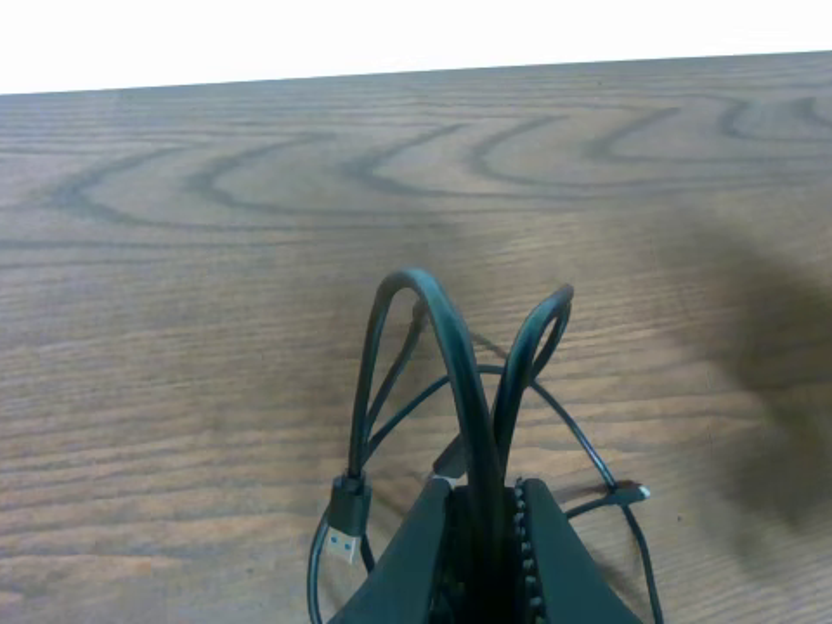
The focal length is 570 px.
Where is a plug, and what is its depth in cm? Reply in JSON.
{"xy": [351, 496], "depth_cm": 31.9}
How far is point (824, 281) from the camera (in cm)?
44.8
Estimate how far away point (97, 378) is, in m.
0.331
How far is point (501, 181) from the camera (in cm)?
44.2
